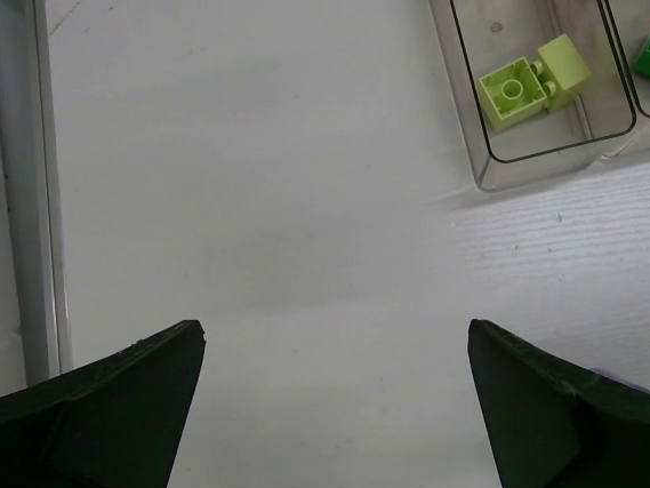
Distance from the fingertips to the yellow-green lego @ (560, 68): 22.9 cm.
